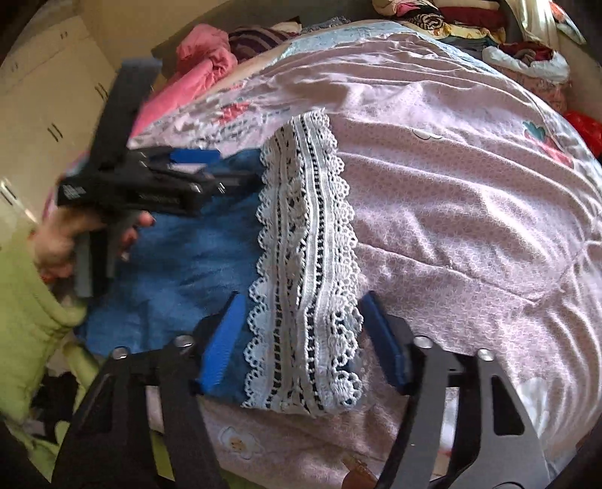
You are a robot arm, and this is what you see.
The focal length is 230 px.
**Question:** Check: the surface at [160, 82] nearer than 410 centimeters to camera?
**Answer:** yes

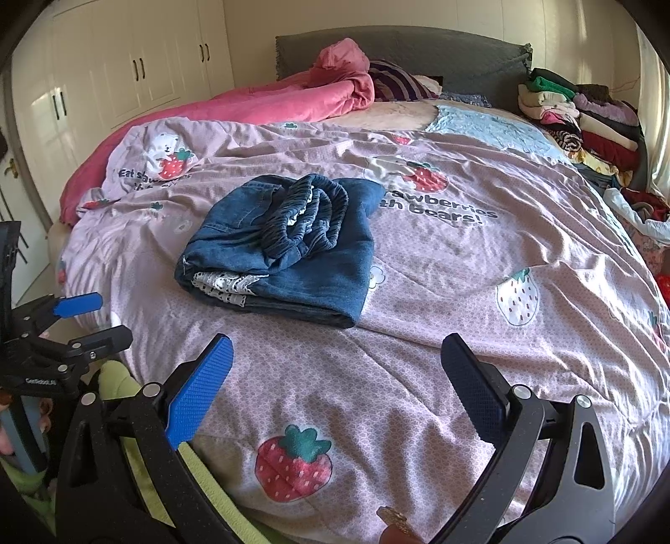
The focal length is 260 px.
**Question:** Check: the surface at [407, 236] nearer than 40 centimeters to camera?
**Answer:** yes

